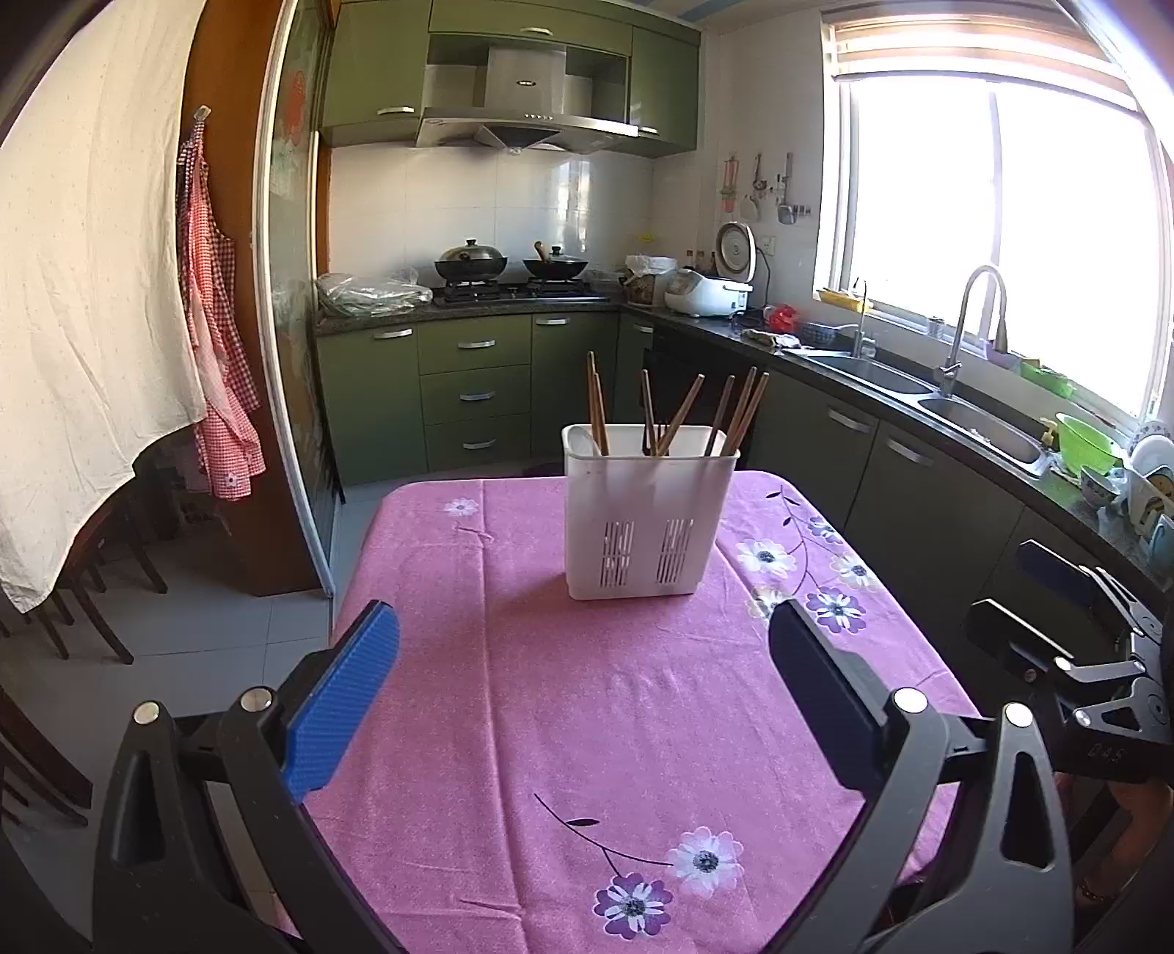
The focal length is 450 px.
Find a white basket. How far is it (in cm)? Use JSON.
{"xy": [642, 518], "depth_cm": 37.8}
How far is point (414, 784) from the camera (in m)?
0.247
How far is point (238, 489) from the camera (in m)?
0.925
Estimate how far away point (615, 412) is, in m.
2.090
